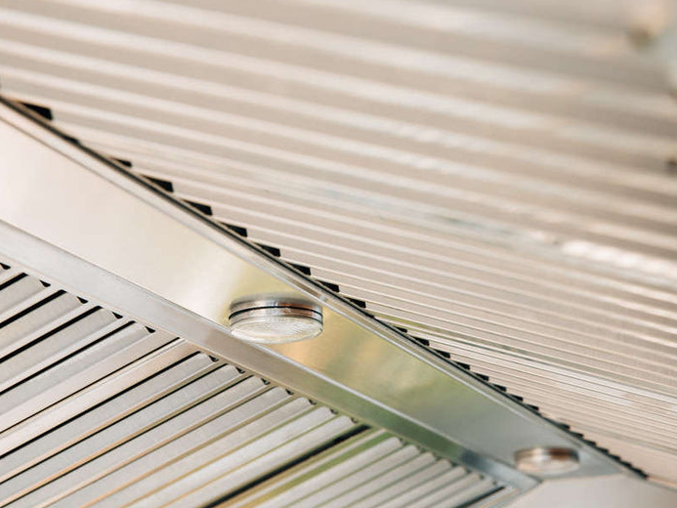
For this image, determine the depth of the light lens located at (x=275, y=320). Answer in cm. 108 centimeters
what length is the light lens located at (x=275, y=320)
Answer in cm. 6 centimeters
